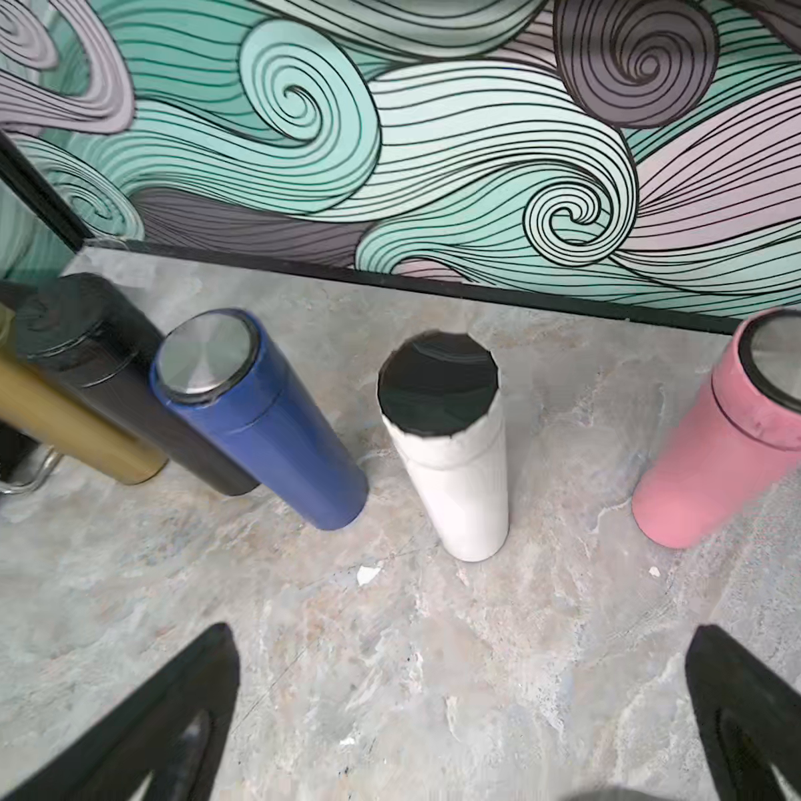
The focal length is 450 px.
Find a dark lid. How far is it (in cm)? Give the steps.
Pixel: (437, 379)
Edge pixels: (378, 383), (498, 383)
Apparent span = 498 - 378 = 120 px
Real span ~ 5.9 cm
Distance = focal length * real span / apparent span = 450 * 5.9 / 120 = 22.1 cm
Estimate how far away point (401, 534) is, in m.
0.416
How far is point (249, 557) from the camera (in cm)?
41.7
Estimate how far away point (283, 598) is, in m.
0.396
